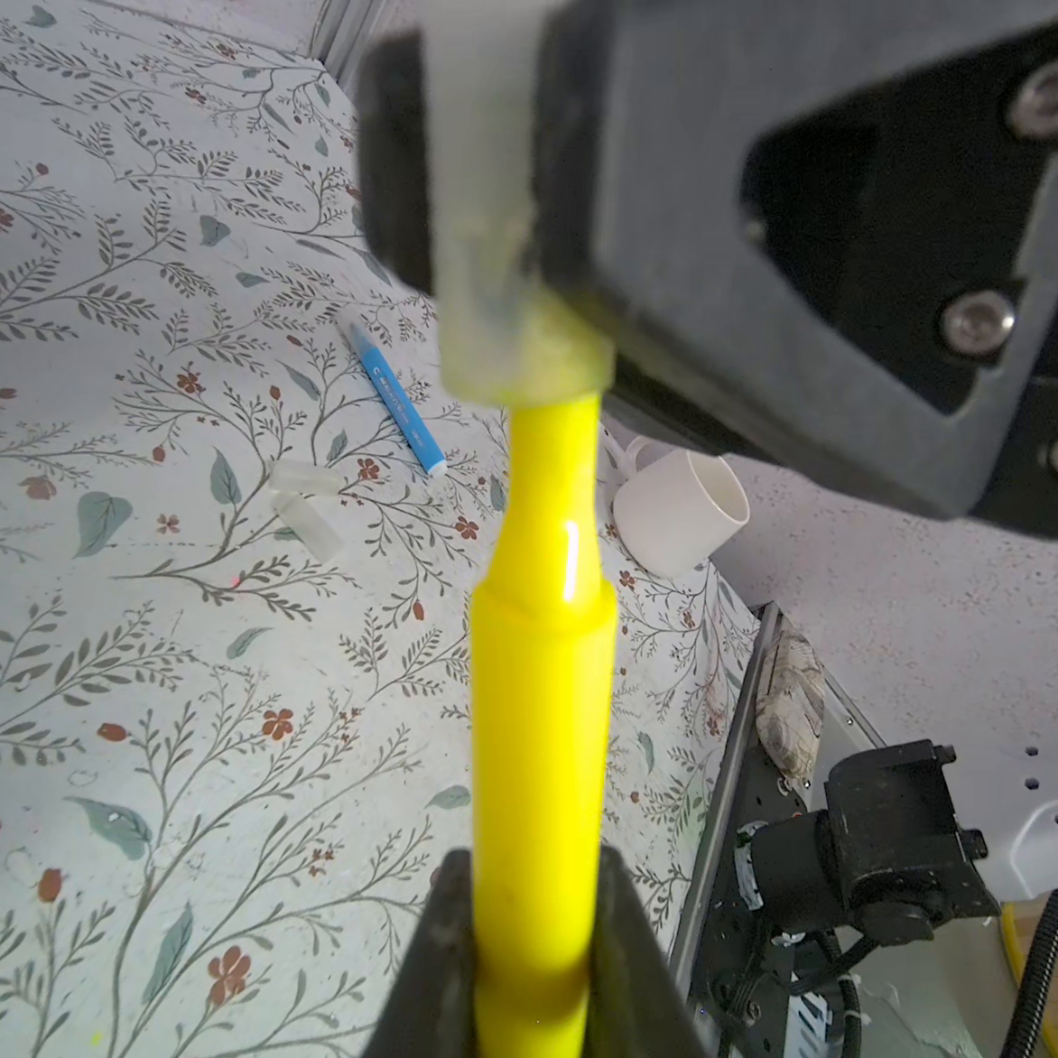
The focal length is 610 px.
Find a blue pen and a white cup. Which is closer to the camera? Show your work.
Blue pen: pixel (399, 403), depth ~ 40.3 cm
White cup: pixel (679, 506), depth ~ 49.1 cm
Compare the depths: 40.3 < 49.1
Closer: blue pen
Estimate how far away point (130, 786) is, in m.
0.221
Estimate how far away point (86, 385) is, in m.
0.283
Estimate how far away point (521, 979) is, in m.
0.067
